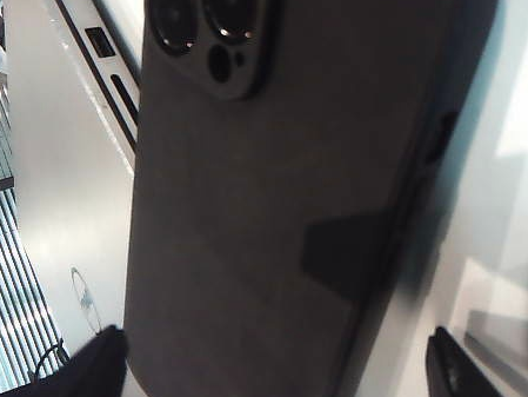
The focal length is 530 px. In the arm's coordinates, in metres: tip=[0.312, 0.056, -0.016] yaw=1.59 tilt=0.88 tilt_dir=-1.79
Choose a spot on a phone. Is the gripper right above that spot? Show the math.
Phone: at (320, 1)
Where the gripper would land: (335, 316)
Offset right in the image ≈ -0.007 m
Offset up in the image ≈ 0.058 m
Image right, in the arm's axes = (cos(yaw), sin(yaw)) = (cos(1.59), sin(1.59)) = (-0.019, 1.000)
Image up, in the arm's axes = (-sin(yaw), cos(yaw)) = (-1.000, -0.019)
Move = offset right · image right + offset up · image up = -0.007 · (-0.019, 1.000) + 0.058 · (-1.000, -0.019) = (-0.058, -0.008) m
New position = tip + move = (0.312, 0.056) + (-0.058, -0.008) = (0.254, 0.048) m
Distance to move = √((-0.058)² + (-0.008)²) = 0.059 m
Lined up (within 0.02 m)? 0.059 ≥ 0.02, so no
